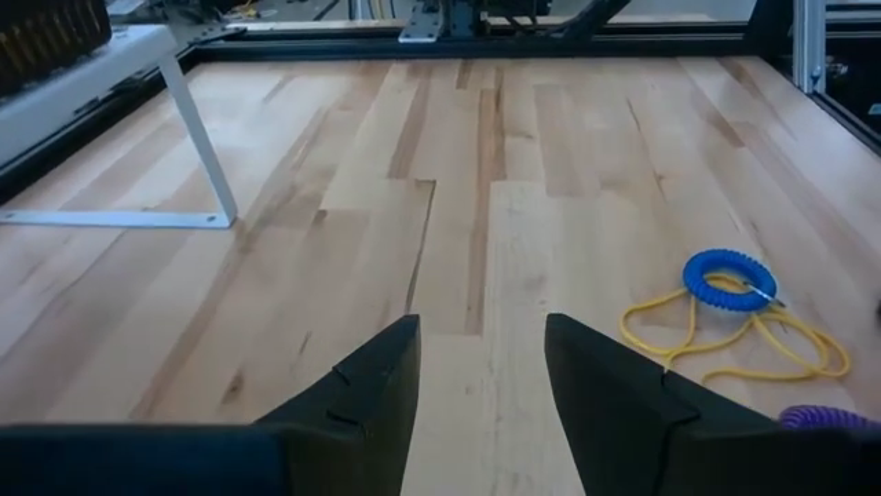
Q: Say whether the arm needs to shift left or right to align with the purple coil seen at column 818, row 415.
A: Right
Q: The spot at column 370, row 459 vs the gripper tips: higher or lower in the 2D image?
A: Lower
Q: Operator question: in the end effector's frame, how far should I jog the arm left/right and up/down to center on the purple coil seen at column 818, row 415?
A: 15.8 centimetres to the right, 8.1 centimetres down
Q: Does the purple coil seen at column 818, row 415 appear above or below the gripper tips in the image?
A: Below
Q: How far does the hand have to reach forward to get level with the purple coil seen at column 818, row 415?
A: About 6.6 centimetres
